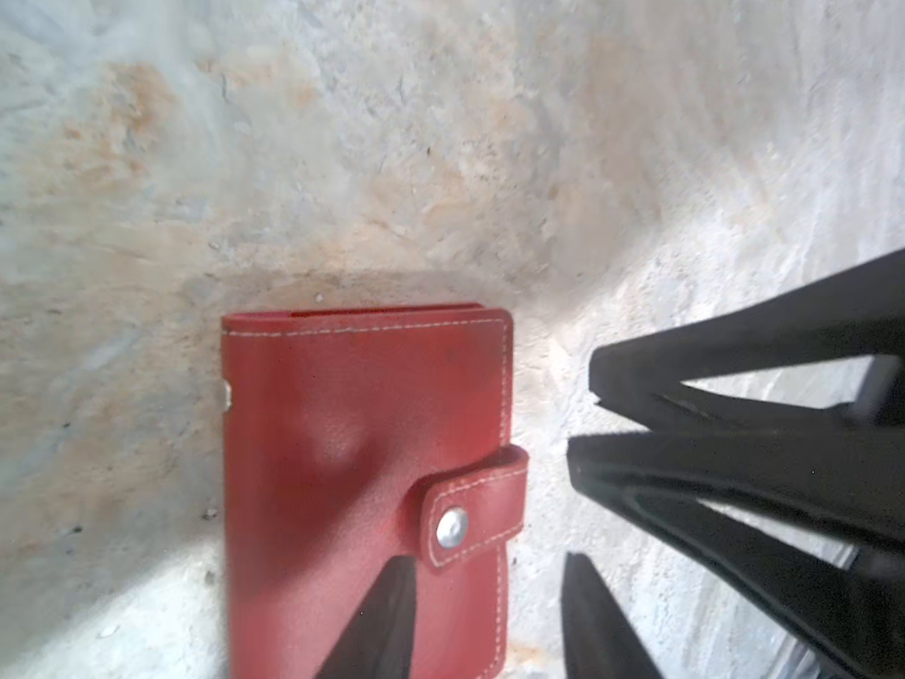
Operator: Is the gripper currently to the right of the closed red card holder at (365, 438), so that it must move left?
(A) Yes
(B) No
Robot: (A)
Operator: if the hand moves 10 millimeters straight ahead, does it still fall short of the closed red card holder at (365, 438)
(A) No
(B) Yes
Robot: (B)
